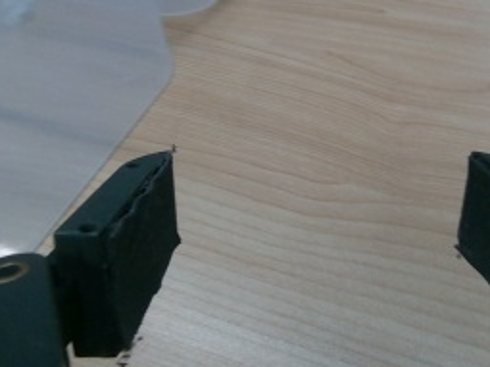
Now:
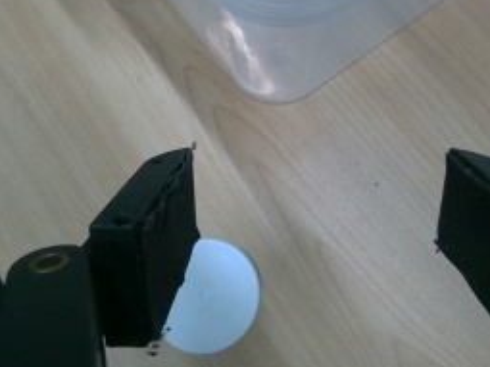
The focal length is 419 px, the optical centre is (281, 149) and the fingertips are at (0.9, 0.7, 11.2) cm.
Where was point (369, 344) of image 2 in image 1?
out of view
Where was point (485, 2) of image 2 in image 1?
[190, 92]
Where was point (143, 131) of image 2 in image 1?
out of view
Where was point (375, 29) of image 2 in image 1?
[86, 164]
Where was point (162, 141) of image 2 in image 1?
out of view
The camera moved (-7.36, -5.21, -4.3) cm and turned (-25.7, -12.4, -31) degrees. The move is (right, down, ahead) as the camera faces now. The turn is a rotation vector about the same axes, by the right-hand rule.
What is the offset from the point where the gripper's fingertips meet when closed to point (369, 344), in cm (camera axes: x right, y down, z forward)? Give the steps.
In image 1: out of view, so can't triangulate
Estimated depth ≈ 19.6 cm
Right of the camera = (x - centre x) × depth / focal length = (369 - 281) × 19.6 / 419 = 4.1 cm
Down from the camera = (y - centre y) × depth / focal length = (344 - 149) × 19.6 / 419 = 9.1 cm
Offset = (right, down, depth) - fingertips = (4.1, 9.1, 19.6) - (0.9, 0.7, 11.2) = (3.2, 8.4, 8.4) cm
Would closing now pinch that exact spot? no
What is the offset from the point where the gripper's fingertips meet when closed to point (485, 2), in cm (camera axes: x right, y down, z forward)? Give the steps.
In image 1: (190, 92)
Lens distortion: small
Without the rotation = (190, 92) rotated by (25.7, 12.4, 31) degrees = (377, -139)
Shift in y = -139 - 2 = -141 px
Pixels from centre = -139 - 149 = -288 px
Depth = (focal length × move down - pixels from centre × move ahead) / shift = (419 × (-5.21) - (-288) × (-4.3)) / (-141) = (-2182.99 - 1238.4) / (-141) = -3421.39 / (-141) = 24.3 cm
Right of the camera = (x - centre x) × depth / focal length = (485 - 281) × 24.3 / 419 = 11.8 cm
Down from the camera = (y - centre y) × depth / focal length = (2 - 149) × 24.3 / 419 = -8.5 cm
Offset = (right, down, depth) - fingertips = (11.8, -8.5, 24.3) - (0.9, 0.7, 11.2) = (10.9, -9.2, 13.1) cm
Would closing now pinch that exact spot? no
